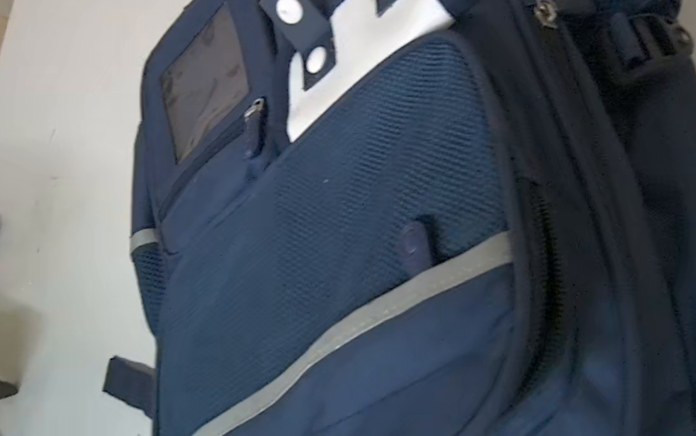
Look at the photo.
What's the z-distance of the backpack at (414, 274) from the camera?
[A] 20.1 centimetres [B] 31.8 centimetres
[A]

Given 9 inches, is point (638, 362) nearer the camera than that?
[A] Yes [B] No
[A]

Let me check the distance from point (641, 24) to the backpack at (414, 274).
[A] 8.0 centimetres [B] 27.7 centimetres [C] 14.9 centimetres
[C]

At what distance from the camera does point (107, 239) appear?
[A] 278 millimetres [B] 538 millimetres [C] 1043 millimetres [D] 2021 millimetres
[B]

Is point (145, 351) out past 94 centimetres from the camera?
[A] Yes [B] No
[B]

